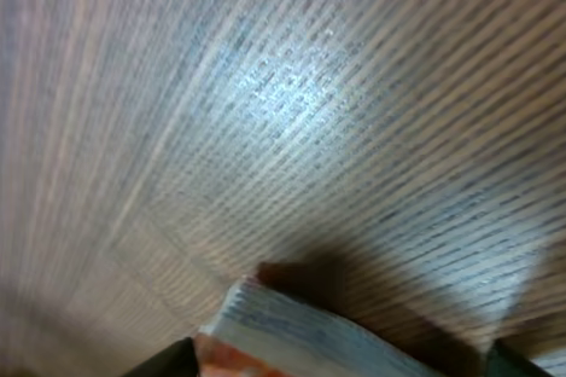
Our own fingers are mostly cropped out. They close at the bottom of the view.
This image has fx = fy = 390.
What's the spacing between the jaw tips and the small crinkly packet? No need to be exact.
Distance is 0.01 m.
